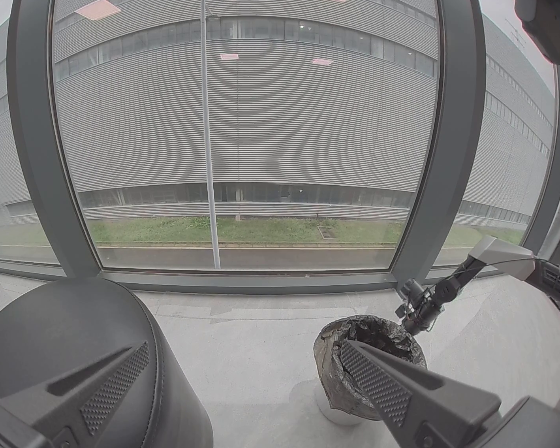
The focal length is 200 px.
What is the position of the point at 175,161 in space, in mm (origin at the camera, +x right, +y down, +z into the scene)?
(-341, -217, 620)

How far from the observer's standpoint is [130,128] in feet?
1.77

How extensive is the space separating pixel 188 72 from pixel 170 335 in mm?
868

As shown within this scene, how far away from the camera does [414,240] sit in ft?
2.67

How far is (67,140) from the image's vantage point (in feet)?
1.59

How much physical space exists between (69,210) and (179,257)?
509 mm

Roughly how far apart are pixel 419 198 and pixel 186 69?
0.96 metres

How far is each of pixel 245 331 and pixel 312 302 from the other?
0.993 ft

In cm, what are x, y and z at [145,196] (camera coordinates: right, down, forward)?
(-48.7, -11.1, 64.9)

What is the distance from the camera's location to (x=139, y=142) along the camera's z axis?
56.5 centimetres

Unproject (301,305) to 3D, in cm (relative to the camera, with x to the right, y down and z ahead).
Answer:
(9.1, 32.3, 78.6)

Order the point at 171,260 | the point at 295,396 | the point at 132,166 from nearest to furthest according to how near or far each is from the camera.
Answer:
the point at 295,396, the point at 132,166, the point at 171,260

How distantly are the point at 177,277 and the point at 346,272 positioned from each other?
755mm

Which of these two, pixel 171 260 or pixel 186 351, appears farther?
pixel 171 260

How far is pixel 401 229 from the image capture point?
872mm

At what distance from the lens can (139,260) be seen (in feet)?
2.49

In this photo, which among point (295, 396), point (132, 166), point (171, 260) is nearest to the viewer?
point (295, 396)

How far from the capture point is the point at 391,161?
72.6 cm

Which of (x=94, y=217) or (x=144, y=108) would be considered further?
(x=94, y=217)

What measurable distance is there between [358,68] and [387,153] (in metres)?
0.31

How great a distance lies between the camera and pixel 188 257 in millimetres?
788

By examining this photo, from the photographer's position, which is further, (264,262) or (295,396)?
(264,262)

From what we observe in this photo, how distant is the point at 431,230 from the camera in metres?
0.73
